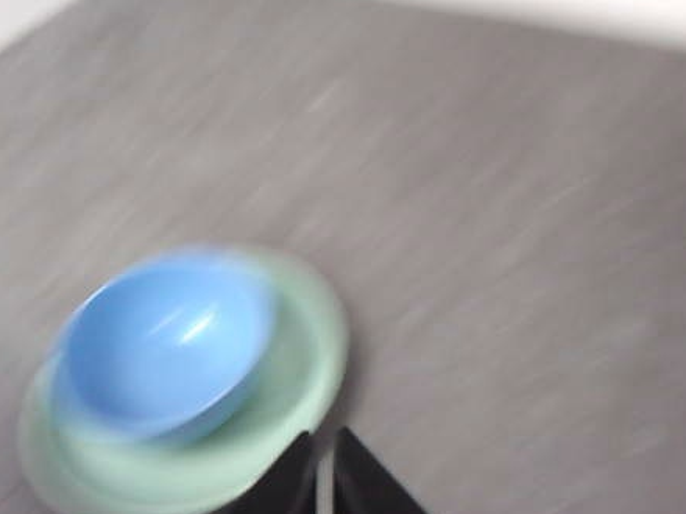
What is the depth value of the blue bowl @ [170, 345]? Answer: Approx. 486 mm
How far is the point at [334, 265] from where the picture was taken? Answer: Approx. 542 mm
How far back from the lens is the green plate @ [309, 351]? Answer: Approx. 473 mm
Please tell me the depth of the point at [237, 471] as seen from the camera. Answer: Approx. 418 mm
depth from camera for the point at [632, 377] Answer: Approx. 441 mm
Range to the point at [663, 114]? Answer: Approx. 619 mm
